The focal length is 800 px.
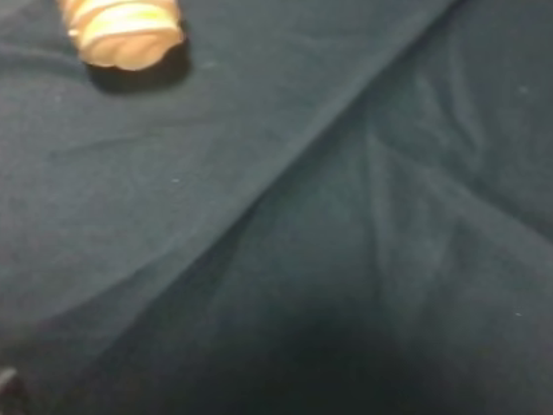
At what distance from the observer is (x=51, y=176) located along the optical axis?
41.2cm

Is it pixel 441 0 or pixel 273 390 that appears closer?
pixel 273 390

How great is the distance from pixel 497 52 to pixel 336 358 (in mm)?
196

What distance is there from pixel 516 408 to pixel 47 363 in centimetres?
20.0

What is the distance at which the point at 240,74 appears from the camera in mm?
440

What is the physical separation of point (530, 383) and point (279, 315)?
4.36 inches

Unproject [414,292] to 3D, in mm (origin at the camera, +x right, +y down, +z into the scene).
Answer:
(62, 38, 362)

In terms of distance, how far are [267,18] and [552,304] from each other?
8.85 inches

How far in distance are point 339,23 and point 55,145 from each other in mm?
169

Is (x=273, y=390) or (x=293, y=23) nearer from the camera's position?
(x=273, y=390)

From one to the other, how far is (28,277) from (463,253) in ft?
0.664

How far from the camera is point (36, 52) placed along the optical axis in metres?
0.458

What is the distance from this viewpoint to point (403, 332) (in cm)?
35.2

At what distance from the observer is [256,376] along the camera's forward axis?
1.138 feet

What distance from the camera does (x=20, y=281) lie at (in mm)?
381

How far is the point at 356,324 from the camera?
356 mm

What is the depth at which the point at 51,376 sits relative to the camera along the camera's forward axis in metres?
0.355

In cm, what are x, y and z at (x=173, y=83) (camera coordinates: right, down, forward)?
(-5.6, -6.7, 44.0)

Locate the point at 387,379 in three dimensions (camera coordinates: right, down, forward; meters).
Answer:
(0.047, 0.073, 0.342)

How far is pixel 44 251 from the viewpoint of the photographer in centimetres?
38.9
